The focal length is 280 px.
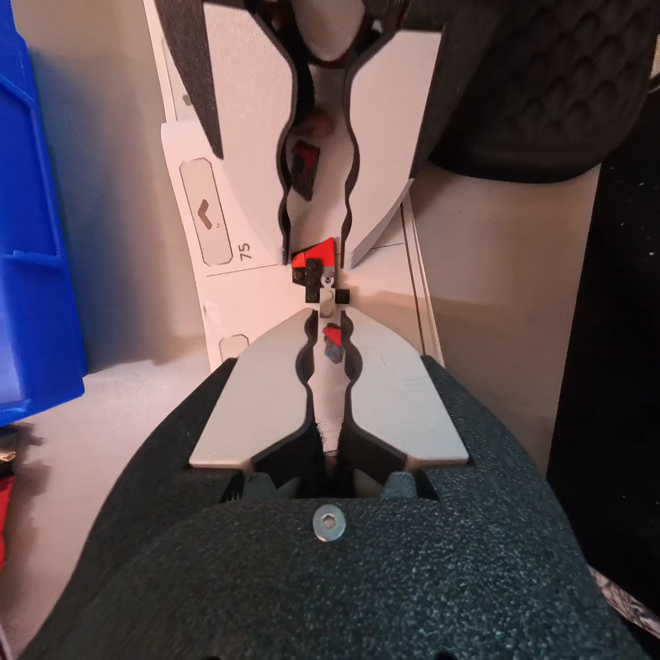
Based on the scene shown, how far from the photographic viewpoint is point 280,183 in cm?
11.3

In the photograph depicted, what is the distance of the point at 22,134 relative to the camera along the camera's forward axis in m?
0.122

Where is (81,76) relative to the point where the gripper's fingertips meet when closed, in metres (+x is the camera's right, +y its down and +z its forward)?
(-0.138, -0.132, 0.010)

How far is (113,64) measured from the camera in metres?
0.154

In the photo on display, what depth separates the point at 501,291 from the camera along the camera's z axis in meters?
0.163

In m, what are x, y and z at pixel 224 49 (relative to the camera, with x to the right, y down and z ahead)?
(-0.032, -0.086, 0.085)

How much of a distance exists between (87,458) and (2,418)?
0.076 meters

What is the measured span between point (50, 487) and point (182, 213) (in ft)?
0.581

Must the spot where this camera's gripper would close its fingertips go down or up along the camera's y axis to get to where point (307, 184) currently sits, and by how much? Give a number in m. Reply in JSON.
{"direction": "up", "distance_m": 0.073}

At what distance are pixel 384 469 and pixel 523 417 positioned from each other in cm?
14.2

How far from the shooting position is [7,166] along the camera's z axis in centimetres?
11.4

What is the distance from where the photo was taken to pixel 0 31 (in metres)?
0.120

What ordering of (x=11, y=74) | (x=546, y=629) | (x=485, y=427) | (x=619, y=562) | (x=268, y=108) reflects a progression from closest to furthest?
(x=546, y=629) < (x=485, y=427) < (x=268, y=108) < (x=11, y=74) < (x=619, y=562)

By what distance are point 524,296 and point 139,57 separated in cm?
25.7

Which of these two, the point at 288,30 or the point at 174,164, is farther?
the point at 174,164

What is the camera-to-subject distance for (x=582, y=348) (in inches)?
6.34

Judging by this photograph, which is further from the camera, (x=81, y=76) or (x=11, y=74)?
(x=81, y=76)

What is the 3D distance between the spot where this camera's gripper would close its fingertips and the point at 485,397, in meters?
0.107

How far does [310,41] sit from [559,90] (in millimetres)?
130

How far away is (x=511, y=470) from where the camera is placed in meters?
0.061

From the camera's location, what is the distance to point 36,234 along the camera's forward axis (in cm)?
12.2

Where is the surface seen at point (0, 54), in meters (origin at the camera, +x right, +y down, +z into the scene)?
(-0.140, -0.117, 0.118)

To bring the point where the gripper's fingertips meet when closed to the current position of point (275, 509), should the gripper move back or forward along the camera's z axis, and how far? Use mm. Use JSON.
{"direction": "back", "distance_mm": 93}

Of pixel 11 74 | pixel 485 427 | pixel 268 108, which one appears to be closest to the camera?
pixel 485 427

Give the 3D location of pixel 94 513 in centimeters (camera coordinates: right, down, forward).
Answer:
(-13.8, 10.8, 16.2)

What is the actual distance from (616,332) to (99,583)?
227 millimetres

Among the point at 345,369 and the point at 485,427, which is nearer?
the point at 485,427
